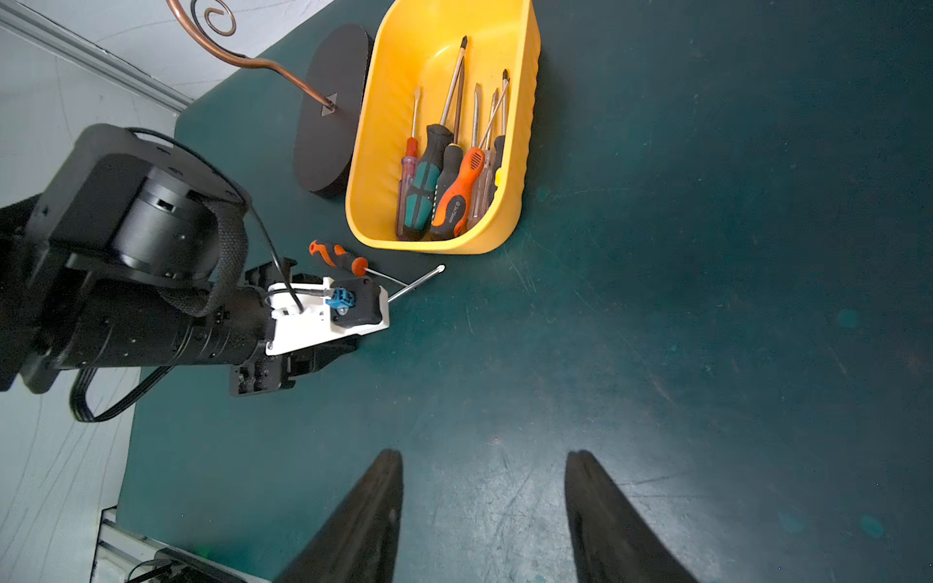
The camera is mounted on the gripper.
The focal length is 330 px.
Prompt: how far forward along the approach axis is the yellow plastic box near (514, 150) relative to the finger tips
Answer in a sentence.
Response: The approach-axis offset between the TCP and the yellow plastic box near (514, 150) is 22.0 cm.

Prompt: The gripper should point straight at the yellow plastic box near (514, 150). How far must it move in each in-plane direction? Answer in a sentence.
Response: To line the gripper up with the yellow plastic box near (514, 150), it should move 3.5 cm to the right and 6.2 cm up.

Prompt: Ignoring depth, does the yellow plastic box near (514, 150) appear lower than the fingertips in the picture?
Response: No.

